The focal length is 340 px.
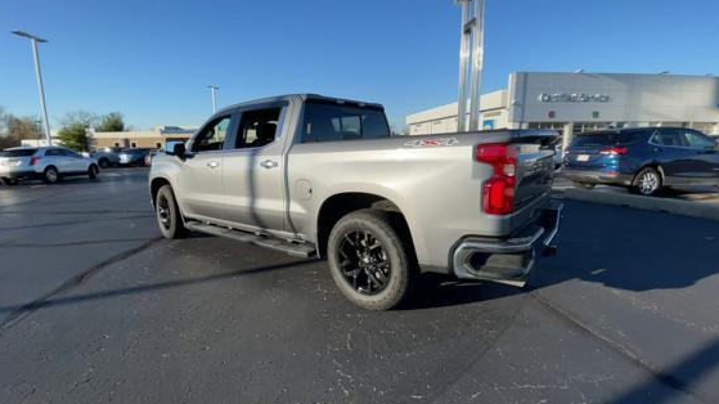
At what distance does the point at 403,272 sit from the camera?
283 cm

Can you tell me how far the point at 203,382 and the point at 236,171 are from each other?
2.38 meters

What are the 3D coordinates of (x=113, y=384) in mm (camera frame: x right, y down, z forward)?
(-1570, 1158, 2196)

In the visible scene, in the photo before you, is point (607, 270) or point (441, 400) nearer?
point (441, 400)

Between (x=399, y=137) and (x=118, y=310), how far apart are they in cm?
299

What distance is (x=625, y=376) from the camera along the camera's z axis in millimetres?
2234

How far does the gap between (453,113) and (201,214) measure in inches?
1600

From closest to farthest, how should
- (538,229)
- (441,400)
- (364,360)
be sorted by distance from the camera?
(441,400), (364,360), (538,229)

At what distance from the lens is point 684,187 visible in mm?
8140

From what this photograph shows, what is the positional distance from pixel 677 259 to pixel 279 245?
481 centimetres

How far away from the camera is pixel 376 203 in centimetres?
315

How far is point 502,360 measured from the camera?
242cm

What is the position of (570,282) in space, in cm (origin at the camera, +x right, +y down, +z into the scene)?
(223, 85, 368)

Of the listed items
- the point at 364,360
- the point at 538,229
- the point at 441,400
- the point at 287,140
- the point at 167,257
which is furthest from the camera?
the point at 167,257

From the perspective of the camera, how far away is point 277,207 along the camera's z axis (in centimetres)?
360

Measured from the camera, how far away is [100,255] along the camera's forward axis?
4.71 metres

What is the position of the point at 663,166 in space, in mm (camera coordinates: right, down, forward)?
(6866, -814, 7806)

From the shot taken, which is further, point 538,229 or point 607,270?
point 607,270

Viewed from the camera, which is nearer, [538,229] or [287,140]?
[538,229]

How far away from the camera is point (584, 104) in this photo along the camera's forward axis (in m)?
28.8

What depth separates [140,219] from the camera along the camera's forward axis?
7.07m

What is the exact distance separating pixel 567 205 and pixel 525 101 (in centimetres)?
2370

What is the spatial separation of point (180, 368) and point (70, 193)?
12495mm
